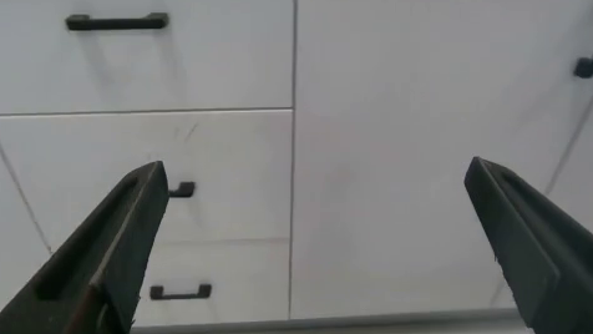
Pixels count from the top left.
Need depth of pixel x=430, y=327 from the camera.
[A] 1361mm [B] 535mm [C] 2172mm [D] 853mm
[D] 853mm
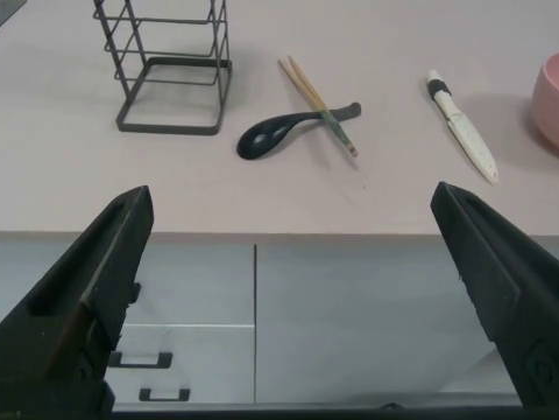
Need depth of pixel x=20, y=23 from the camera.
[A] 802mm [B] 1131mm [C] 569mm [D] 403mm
[C] 569mm
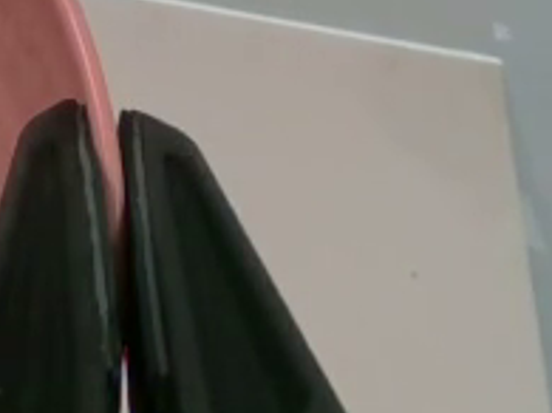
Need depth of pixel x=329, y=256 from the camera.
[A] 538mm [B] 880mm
[A] 538mm
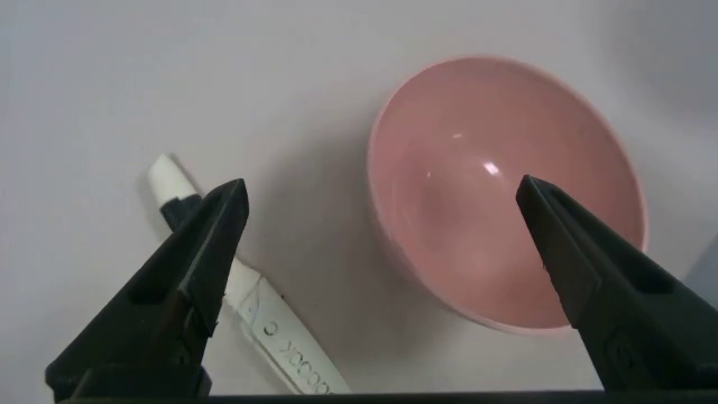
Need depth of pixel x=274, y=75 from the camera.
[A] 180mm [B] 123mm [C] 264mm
[C] 264mm
